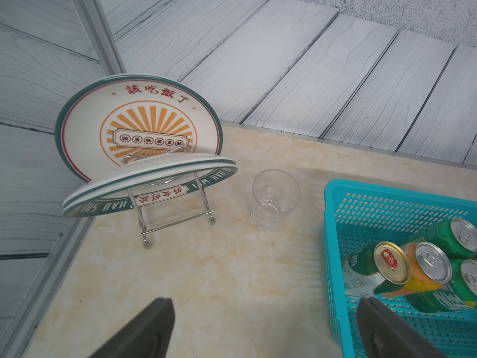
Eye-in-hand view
### How far are you from the plates near (139, 124)? Measure from the fingertips.
26.6 cm

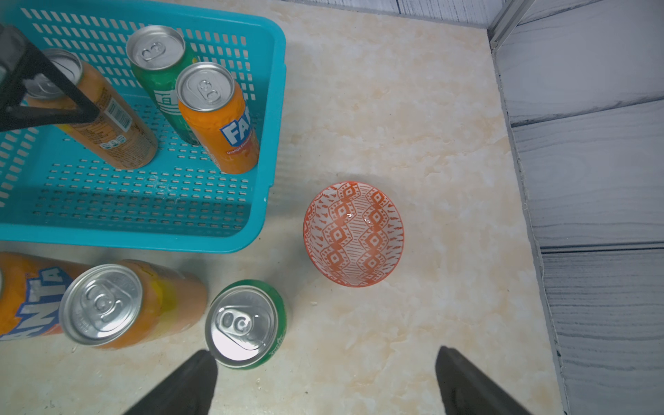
### How far are you from the patterned dish near (353, 233)? Measure from the fingertips.
21.7 cm

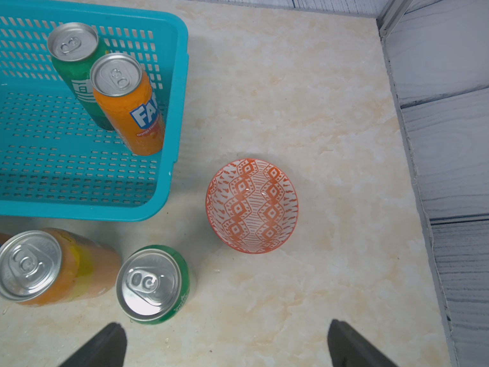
### How far are you from the green can near (77, 66)? Measure from the fingertips.
29.1 cm

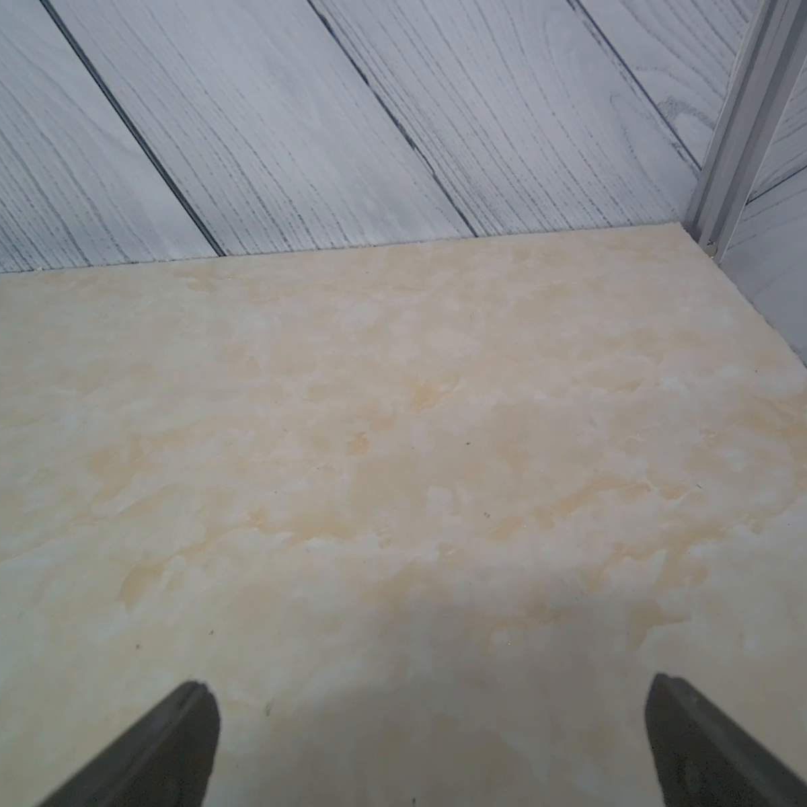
### How far are you from the aluminium corner post? Measure from the fingertips.
42.9 cm

